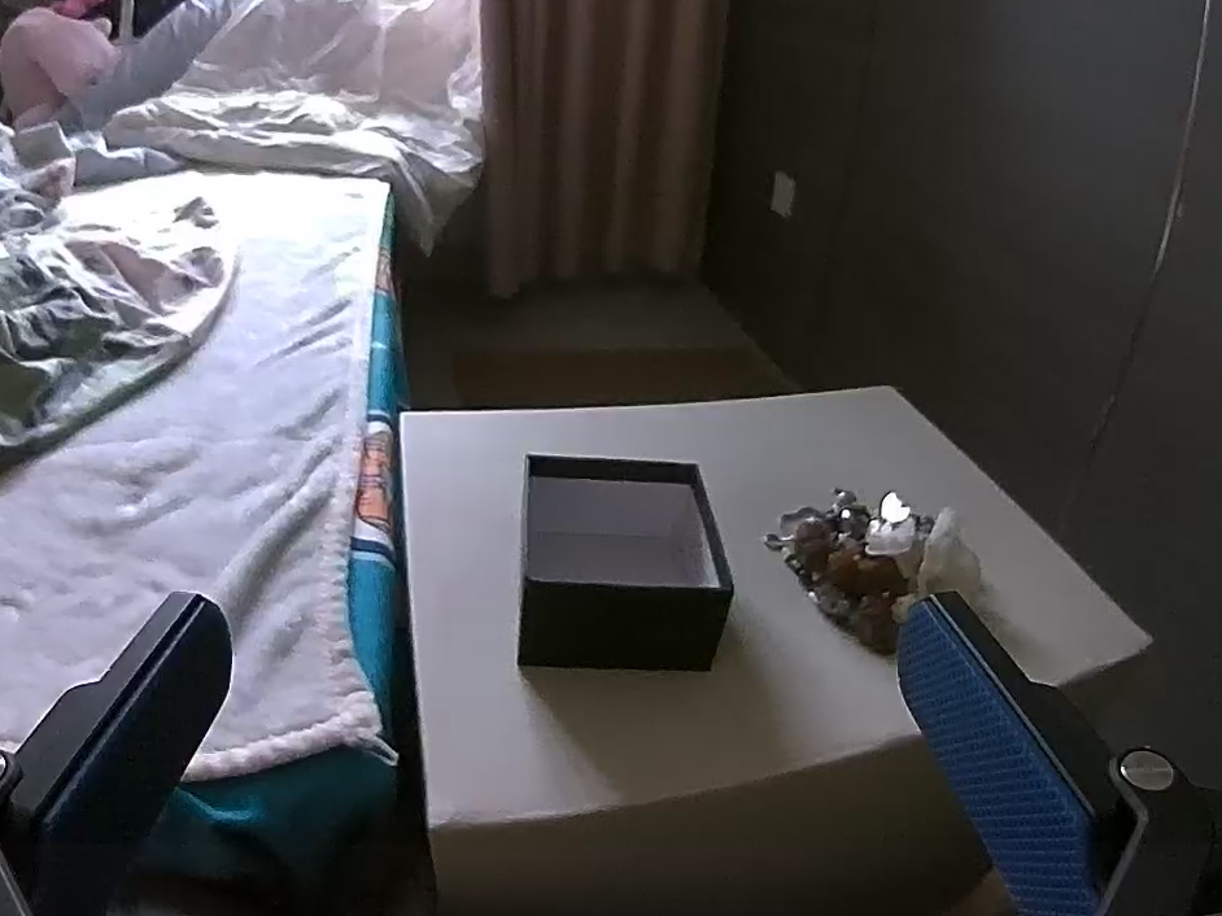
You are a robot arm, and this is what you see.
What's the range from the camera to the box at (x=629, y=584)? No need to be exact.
The camera is 36 centimeters from the box at (x=629, y=584).
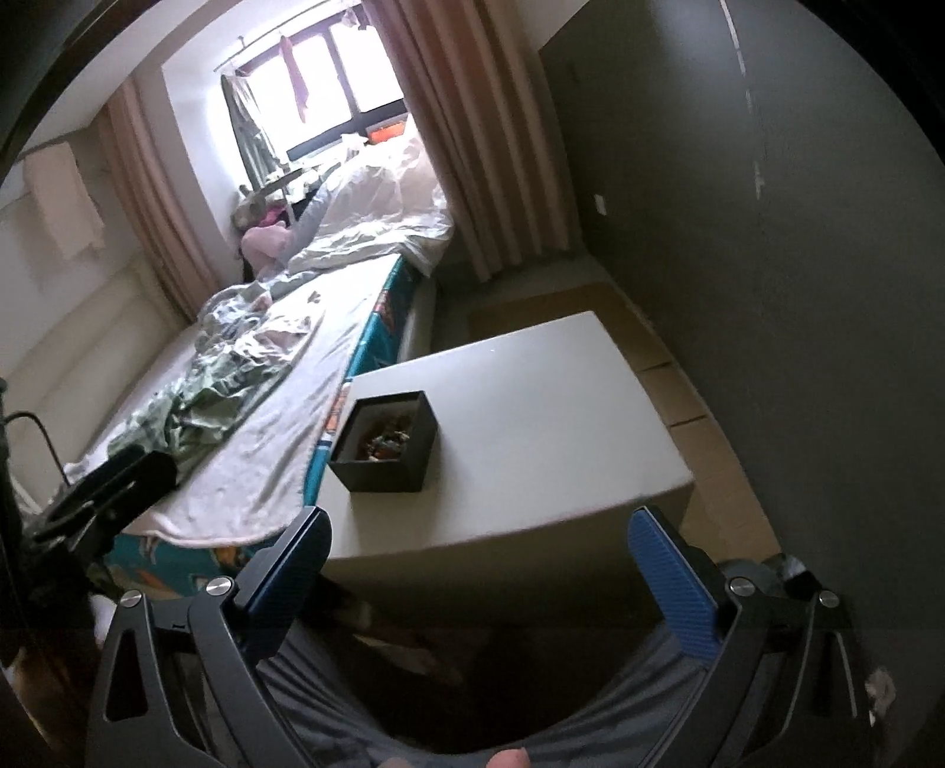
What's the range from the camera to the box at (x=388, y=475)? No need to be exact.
The camera is 39 centimeters from the box at (x=388, y=475).
